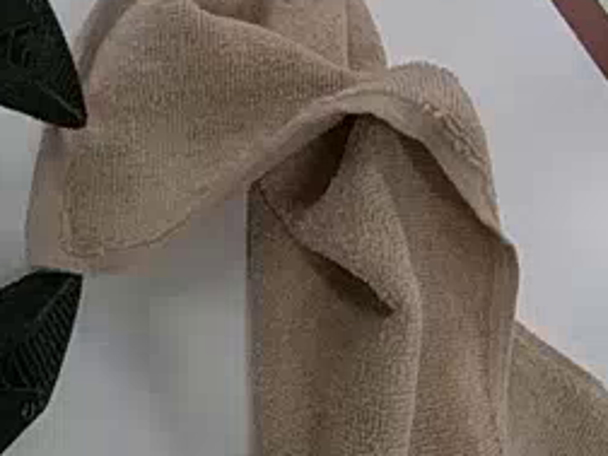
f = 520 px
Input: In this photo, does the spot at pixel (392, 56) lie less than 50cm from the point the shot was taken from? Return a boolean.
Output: true
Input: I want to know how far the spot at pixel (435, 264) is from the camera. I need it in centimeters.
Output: 23.0cm
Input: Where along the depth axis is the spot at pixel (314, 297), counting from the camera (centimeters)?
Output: 21.3cm
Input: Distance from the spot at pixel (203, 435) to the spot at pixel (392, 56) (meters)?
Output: 0.235m
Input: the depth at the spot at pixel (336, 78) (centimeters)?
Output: 22.3cm
